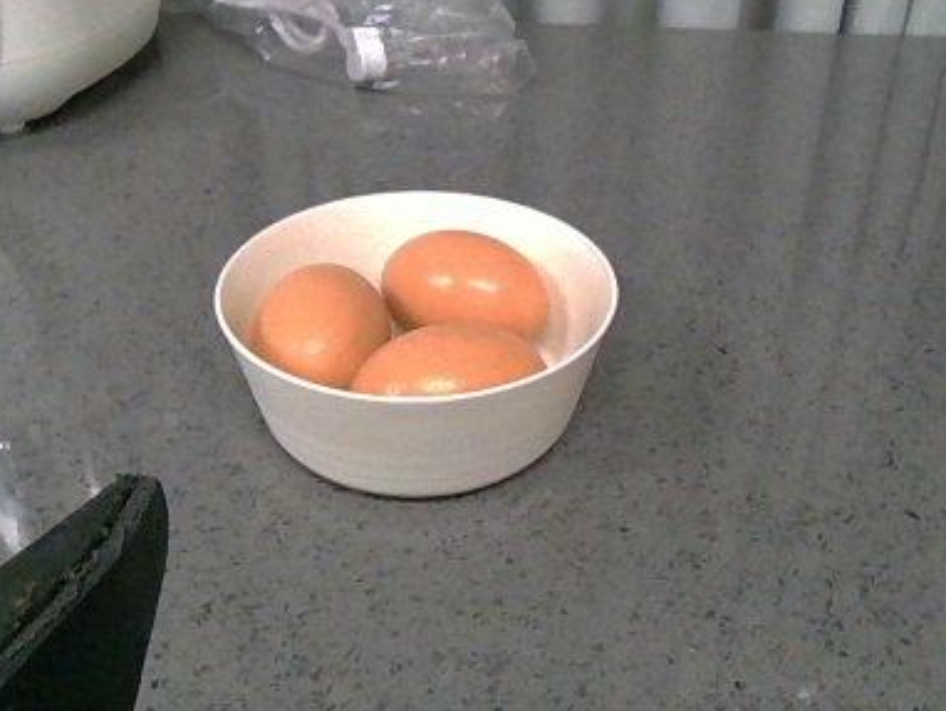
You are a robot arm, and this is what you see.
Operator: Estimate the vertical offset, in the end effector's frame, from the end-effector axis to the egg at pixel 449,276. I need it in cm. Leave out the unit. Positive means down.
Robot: 8.6
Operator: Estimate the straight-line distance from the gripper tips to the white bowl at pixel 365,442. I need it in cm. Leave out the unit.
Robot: 16.5
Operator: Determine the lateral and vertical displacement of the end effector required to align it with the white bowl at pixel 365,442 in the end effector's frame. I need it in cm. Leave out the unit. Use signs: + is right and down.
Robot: [-3.6, 9.6]
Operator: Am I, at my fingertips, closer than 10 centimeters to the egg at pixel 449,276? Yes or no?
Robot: no
